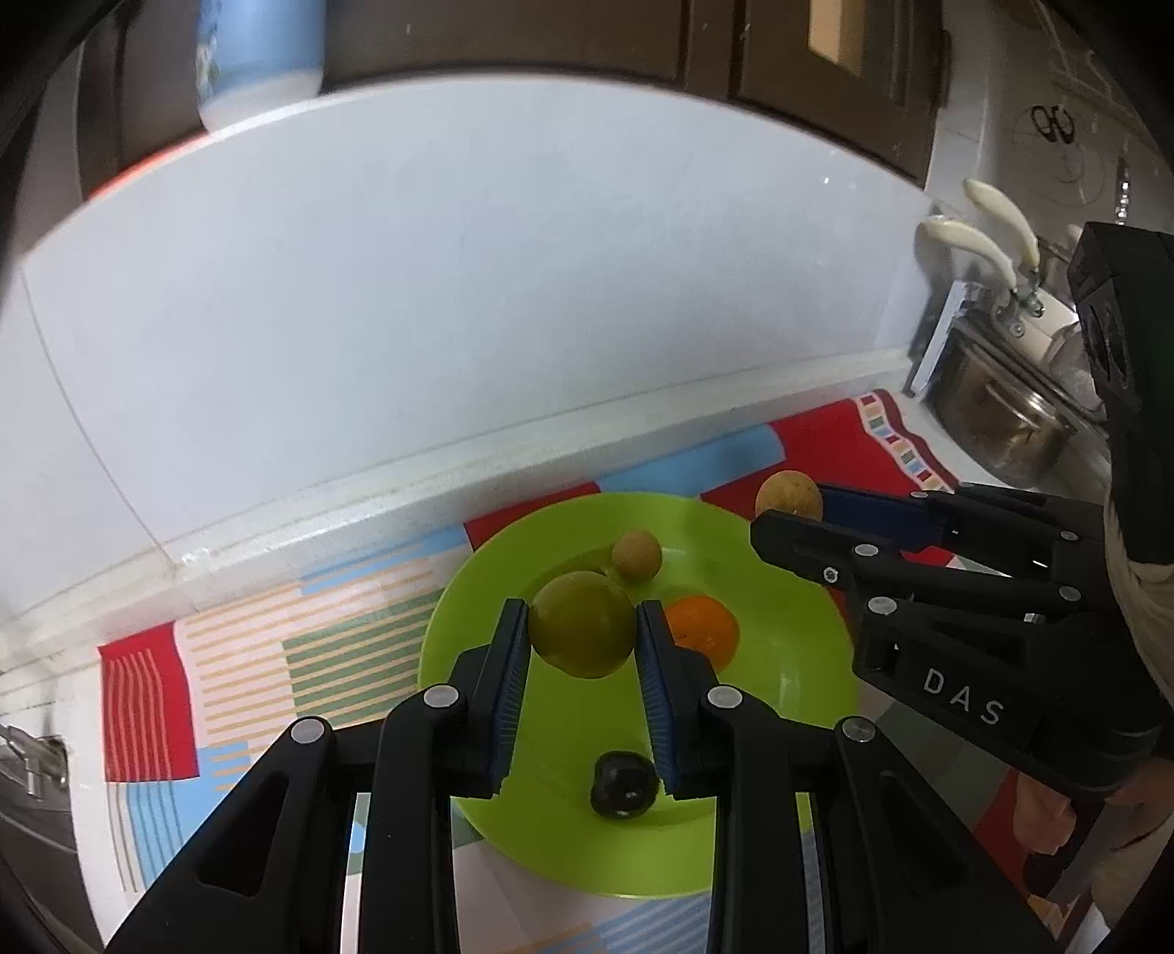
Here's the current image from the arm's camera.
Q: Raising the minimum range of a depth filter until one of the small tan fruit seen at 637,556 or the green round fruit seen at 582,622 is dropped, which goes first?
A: the green round fruit
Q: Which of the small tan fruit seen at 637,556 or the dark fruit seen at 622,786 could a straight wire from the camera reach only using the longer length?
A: the small tan fruit
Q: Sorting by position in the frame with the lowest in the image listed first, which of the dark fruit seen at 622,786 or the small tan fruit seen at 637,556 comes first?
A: the dark fruit
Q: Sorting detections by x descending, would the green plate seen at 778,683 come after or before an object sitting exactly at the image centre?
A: before
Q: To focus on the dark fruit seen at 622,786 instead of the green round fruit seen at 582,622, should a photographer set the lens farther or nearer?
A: farther
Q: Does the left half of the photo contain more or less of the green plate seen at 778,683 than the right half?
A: less
